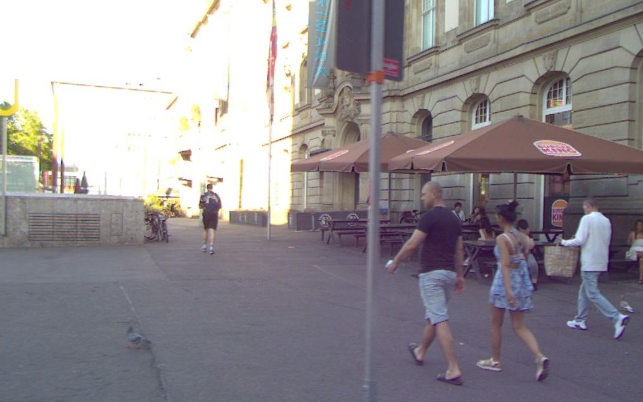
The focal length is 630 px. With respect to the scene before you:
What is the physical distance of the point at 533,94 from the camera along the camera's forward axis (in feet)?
63.6

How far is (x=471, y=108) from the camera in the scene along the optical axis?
22982 millimetres

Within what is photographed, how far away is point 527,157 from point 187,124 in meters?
48.3

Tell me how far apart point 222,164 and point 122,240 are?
30.5 m

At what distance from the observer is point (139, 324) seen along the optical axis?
7.16 m

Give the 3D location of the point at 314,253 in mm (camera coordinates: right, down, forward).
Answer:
(-154, 1242, 15465)

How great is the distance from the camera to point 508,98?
20.1 metres

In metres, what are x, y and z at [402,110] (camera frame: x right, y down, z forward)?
(3.48, -3.69, 26.76)

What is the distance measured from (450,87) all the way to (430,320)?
61.1 ft

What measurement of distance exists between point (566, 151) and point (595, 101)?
5.33 meters

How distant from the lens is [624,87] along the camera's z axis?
1581 cm

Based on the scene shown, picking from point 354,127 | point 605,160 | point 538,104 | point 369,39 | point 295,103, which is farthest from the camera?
point 295,103

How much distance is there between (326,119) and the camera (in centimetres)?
3211

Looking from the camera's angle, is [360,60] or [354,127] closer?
[360,60]

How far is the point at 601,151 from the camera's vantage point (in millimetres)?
12398

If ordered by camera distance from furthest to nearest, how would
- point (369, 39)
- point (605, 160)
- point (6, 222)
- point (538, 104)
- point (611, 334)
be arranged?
point (538, 104)
point (6, 222)
point (605, 160)
point (611, 334)
point (369, 39)

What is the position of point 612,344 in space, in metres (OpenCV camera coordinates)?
(3.35, 1.58, 7.07)

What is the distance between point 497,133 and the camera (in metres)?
13.1

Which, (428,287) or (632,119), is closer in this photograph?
(428,287)

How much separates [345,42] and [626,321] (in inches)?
244

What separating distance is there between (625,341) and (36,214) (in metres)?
15.7

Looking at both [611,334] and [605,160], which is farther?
[605,160]

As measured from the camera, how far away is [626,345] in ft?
23.1
